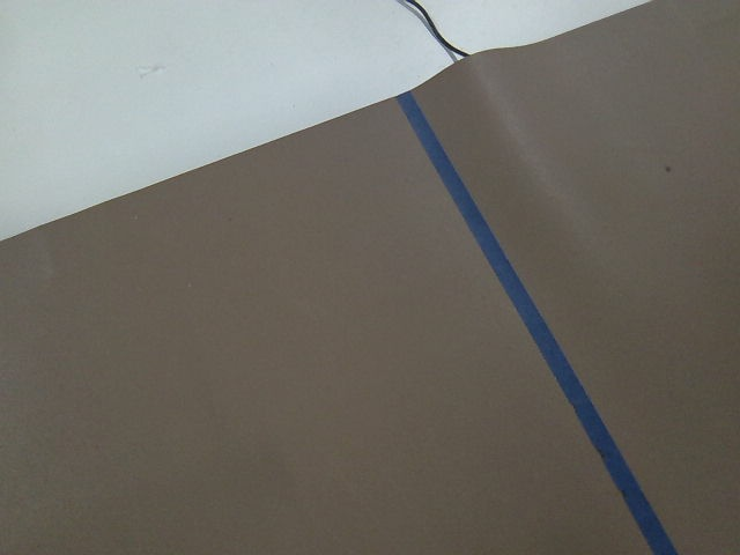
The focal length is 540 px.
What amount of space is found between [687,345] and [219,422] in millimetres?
247

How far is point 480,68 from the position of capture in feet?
1.144

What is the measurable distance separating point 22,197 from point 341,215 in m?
0.299

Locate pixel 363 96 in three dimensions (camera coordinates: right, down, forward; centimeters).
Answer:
(-0.6, -16.2, 47.2)

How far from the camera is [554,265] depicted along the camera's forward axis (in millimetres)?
300

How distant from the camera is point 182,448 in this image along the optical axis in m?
0.272

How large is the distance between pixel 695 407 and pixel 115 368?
302 mm

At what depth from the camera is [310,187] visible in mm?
324

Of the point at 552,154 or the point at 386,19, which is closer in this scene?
the point at 552,154

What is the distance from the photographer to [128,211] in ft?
1.057

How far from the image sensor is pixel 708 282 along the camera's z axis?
294mm

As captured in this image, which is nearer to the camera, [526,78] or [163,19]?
[526,78]

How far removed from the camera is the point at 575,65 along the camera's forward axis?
351 mm

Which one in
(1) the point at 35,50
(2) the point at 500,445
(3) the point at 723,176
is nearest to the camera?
(2) the point at 500,445

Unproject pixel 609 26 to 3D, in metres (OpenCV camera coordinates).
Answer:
(0.161, -0.172, 0.362)

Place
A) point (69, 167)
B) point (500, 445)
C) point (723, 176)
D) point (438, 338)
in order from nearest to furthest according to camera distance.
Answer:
point (500, 445), point (438, 338), point (723, 176), point (69, 167)

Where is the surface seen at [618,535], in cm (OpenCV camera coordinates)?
(11.6, 11.9, 25.1)

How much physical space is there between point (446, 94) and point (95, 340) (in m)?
0.255

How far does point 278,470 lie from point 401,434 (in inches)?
2.52

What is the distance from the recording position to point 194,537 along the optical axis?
0.844ft

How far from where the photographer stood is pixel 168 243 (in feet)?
1.030

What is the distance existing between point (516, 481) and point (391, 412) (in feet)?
0.225

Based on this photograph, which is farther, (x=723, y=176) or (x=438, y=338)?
(x=723, y=176)
